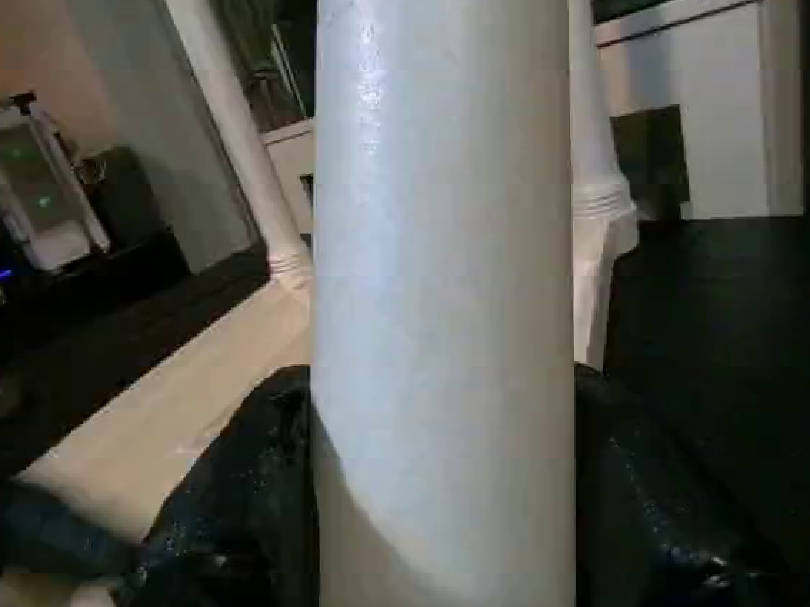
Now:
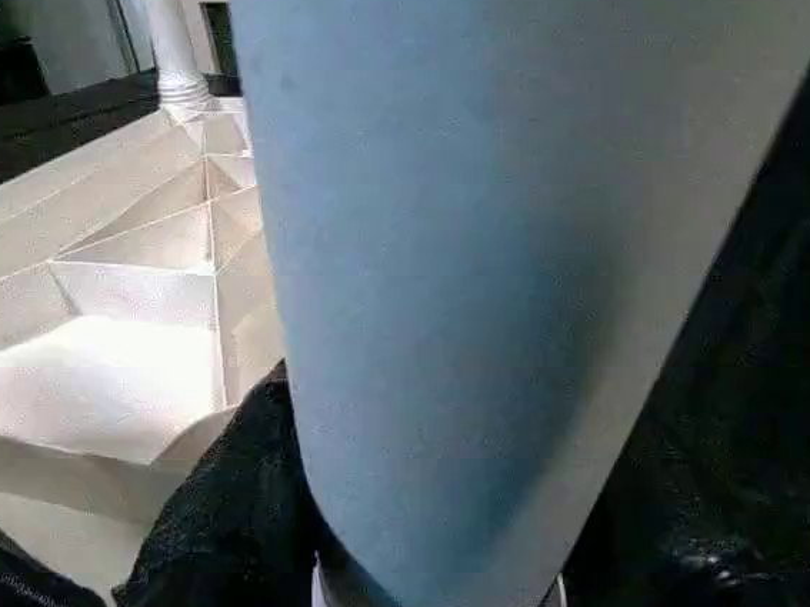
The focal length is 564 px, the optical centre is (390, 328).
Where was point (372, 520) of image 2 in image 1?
out of view
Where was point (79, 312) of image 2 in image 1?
hidden
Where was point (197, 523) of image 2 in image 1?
on the gripper
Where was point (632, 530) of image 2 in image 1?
on the gripper
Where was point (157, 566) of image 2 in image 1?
on the gripper
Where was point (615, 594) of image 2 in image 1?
on the gripper
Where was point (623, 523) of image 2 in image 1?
on the gripper
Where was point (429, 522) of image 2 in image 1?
out of view
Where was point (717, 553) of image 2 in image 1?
on the gripper
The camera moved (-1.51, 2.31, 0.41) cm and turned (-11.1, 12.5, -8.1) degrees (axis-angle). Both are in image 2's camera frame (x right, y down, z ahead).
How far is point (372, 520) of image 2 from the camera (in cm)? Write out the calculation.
Match in image 1: out of view, so can't triangulate
Depth ≈ 6.7 cm
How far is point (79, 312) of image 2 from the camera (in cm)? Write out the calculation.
Match in image 1: hidden, so can't triangulate
Depth ≈ 32.6 cm
